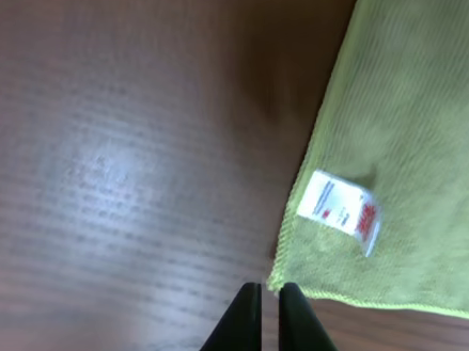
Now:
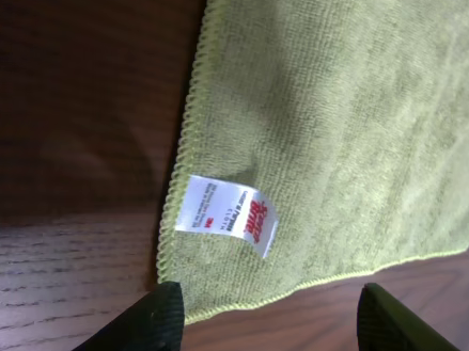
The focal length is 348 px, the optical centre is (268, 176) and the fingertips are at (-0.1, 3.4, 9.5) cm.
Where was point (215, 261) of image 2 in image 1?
[328, 251]
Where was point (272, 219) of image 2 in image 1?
[377, 221]
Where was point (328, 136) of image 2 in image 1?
[452, 159]
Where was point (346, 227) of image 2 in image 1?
out of view
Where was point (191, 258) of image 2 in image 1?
[307, 241]
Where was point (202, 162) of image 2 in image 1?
[325, 162]
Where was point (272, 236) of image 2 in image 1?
[375, 237]
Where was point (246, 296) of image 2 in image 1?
[351, 291]
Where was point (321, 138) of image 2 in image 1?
[442, 160]
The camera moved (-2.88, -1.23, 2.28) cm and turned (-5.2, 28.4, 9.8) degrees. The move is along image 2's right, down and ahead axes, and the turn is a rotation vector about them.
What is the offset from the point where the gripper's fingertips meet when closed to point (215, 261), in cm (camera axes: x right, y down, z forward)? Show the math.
In image 1: (328, 251)
Lens distortion: small
With the camera's turn undone = (328, 251) rotated by (5.2, -28.4, -9.8) degrees = (162, 224)
Parallax in x = 162 - 215 = -53 px
Pixels from centre = 162 - 268 = -106 px
Depth = (focal length * move right - pixels from centre * move ahead) / parallax = (348 * (-2.88) - (-106) * 2.28) / (-53) = (-1002.24 - (-241.68)) / (-53) = -760.56 / (-53) = 14.4 cm
Right of the camera = (x - centre x) * depth / focal length = (215 - 268) * 14.4 / 348 = -2.2 cm
Down from the camera = (y - centre y) * depth / focal length = (261 - 176) * 14.4 / 348 = 3.5 cm
Offset = (right, down, depth) - fingertips = (-2.2, 3.5, 14.4) - (-0.1, 3.4, 9.5) = (-2.1, 0.1, 4.9) cm
Is that point where the fingertips would close? no
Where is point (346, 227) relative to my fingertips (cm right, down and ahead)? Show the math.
In image 1: out of view, so can't triangulate
Depth by eye ≈ 19.0 cm
Right of the camera = (x - centre x) * depth / focal length = (346 - 268) * 19.0 / 348 = 4.3 cm
Down from the camera = (y - centre y) * depth / focal length = (227 - 176) * 19.0 / 348 = 2.8 cm
Offset = (right, down, depth) - fingertips = (4.3, 2.8, 19.0) - (-0.1, 3.4, 9.5) = (4.4, -0.6, 9.5) cm
Is that point where the fingertips would close? no
